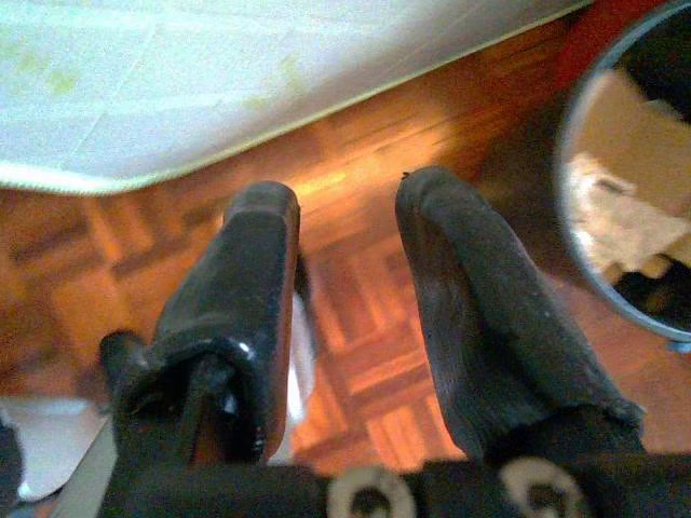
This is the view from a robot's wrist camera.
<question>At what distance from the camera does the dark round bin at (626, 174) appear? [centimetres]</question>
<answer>Maybe 49 cm.</answer>
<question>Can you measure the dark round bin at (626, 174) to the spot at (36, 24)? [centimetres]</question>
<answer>Straight line: 54 cm.</answer>
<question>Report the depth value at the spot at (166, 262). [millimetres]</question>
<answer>The depth is 646 mm.</answer>
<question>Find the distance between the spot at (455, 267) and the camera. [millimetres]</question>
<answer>I'd estimate 66 mm.</answer>
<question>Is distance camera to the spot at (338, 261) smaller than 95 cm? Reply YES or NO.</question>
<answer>YES.</answer>
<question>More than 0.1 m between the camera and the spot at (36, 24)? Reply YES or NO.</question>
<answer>YES.</answer>
